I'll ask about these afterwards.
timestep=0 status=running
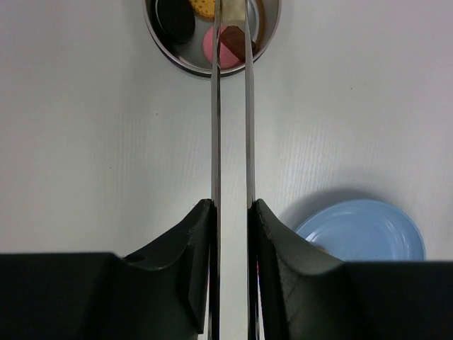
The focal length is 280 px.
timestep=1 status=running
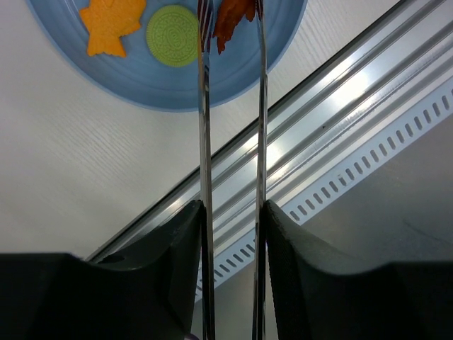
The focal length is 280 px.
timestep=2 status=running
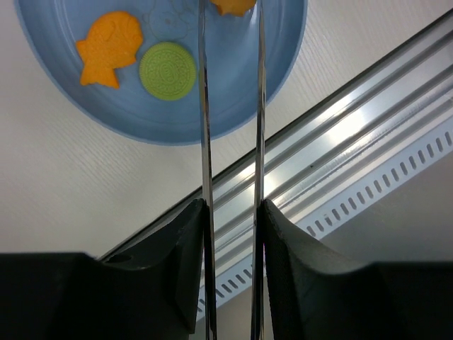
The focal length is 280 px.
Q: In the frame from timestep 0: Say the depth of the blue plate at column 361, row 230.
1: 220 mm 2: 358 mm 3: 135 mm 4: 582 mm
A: 2
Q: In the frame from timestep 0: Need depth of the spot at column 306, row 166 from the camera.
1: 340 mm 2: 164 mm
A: 1
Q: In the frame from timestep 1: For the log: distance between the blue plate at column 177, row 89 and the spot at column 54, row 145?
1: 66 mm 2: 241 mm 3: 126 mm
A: 3
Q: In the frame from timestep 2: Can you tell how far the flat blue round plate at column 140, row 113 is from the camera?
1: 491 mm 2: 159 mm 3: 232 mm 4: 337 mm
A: 3
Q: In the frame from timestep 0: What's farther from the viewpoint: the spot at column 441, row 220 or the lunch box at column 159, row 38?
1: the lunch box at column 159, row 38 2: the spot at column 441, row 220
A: 2
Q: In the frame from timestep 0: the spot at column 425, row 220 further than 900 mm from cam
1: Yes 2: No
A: 2
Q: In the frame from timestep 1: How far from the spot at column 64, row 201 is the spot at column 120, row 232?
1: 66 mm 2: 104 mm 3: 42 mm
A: 1
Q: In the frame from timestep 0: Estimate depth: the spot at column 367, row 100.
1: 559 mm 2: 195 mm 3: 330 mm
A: 3
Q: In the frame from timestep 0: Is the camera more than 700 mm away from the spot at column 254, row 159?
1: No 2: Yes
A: 1
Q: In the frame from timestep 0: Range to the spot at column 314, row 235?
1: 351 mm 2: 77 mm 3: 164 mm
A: 1
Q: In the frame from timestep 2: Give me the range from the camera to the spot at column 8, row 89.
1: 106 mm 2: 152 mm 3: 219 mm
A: 3
